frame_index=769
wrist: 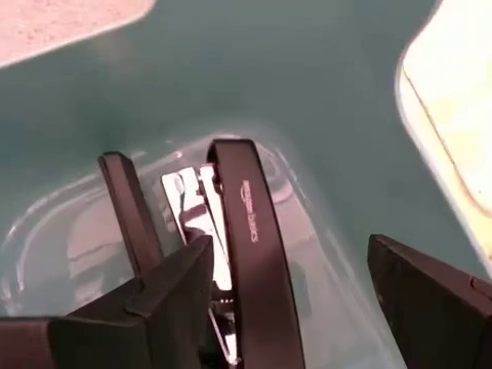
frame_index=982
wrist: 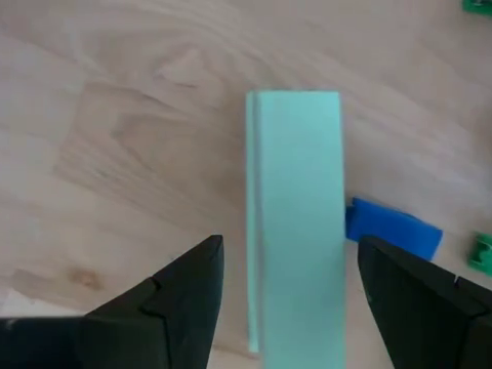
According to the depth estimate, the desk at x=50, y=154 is 15 centimetres from the camera.
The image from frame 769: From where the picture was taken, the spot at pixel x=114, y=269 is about 16 centimetres away.
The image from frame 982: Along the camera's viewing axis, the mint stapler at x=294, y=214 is 11 centimetres out.
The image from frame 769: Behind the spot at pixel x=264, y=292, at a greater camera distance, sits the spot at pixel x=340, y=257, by 7 centimetres.
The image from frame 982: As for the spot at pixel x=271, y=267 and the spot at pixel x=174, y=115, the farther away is the spot at pixel x=174, y=115.
